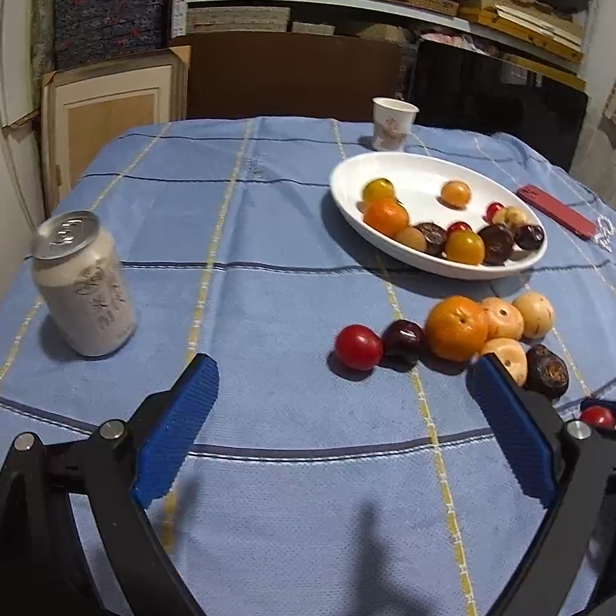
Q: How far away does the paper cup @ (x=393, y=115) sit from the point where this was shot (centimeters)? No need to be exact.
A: Roughly 51 cm from the viewpoint.
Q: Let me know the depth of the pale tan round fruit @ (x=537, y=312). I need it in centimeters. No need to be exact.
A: I'd say 26 cm.
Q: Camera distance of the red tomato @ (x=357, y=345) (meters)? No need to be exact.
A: 0.22 m or so.
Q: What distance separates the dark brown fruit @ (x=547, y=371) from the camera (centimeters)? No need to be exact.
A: Maybe 22 cm.
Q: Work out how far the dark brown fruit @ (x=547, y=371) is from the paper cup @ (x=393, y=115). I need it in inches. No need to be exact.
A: ~17 in
